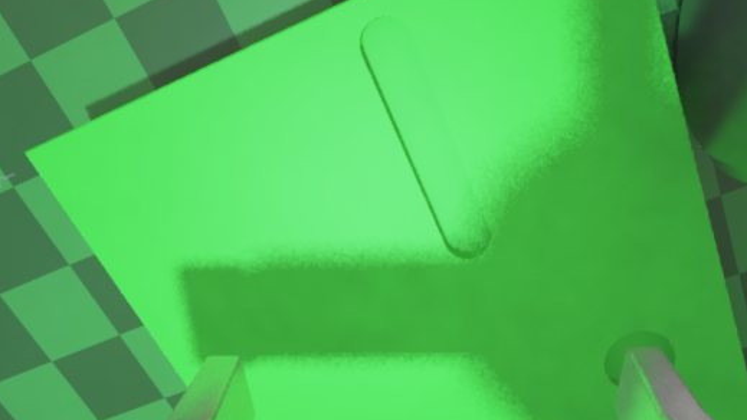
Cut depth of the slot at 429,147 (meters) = 0.003
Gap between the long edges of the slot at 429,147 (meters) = 0.013
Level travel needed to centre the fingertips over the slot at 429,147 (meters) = 0.056
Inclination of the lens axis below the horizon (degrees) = 71
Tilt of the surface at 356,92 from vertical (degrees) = 90
